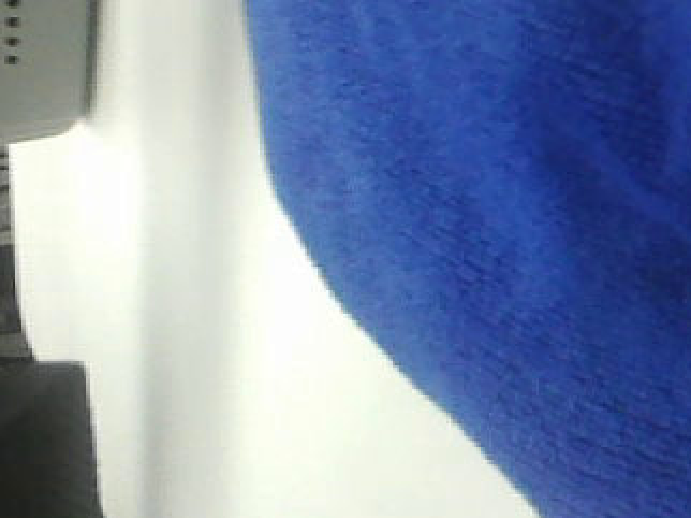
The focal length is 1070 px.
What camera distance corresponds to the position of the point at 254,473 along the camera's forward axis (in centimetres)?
34.0

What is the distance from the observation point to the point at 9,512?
10.4cm

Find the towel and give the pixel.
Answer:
(616, 166)

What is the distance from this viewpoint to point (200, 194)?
33.9 cm

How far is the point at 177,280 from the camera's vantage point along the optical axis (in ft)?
1.225

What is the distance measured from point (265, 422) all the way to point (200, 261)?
0.190 ft

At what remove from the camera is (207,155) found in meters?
0.328

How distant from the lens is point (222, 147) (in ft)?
1.038

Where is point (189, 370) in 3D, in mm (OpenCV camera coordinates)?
(-52, 37, 374)

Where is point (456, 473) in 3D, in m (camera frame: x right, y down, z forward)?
(0.024, 0.046, 0.237)

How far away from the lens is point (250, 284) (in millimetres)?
317

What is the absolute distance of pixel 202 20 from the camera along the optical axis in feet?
1.026

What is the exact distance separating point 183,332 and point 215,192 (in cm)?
6.7
